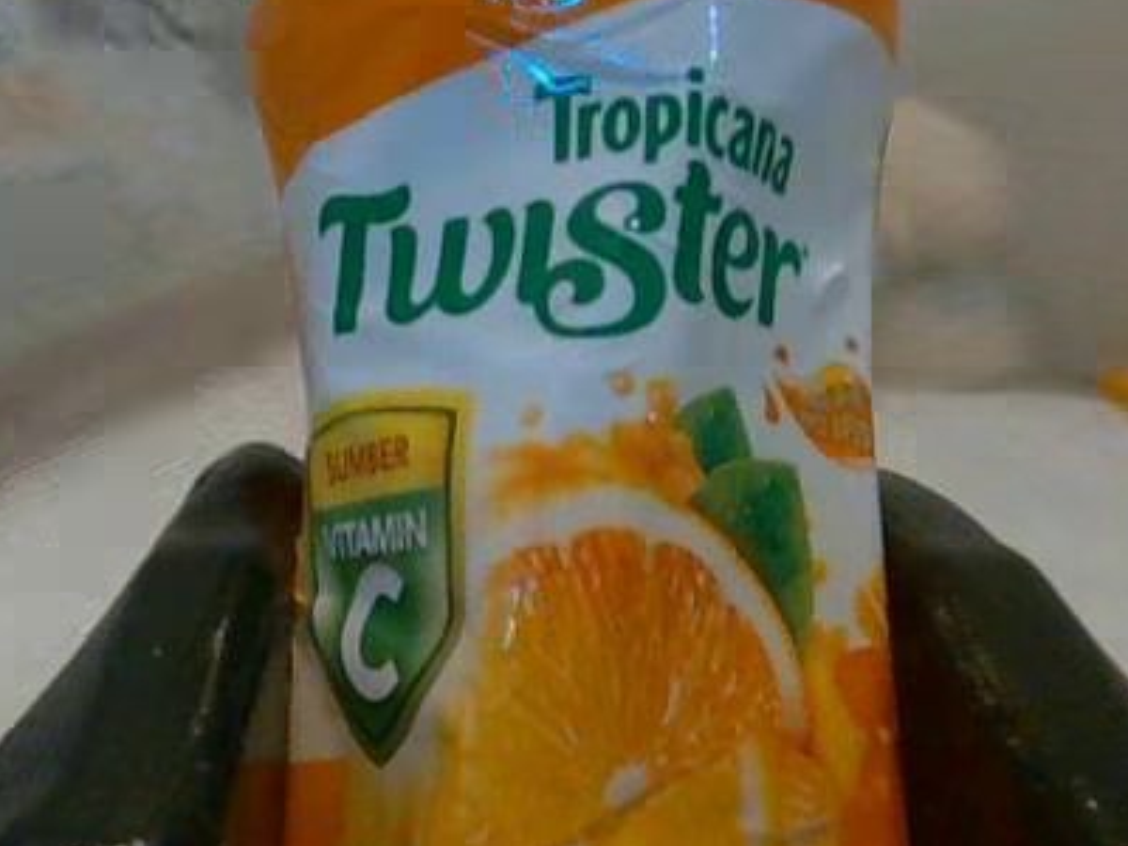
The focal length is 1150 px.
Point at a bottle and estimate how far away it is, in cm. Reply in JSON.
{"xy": [579, 384], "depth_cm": 7.1}
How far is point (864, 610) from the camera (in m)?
0.076
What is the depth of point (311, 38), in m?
0.080
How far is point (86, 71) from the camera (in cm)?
76.1
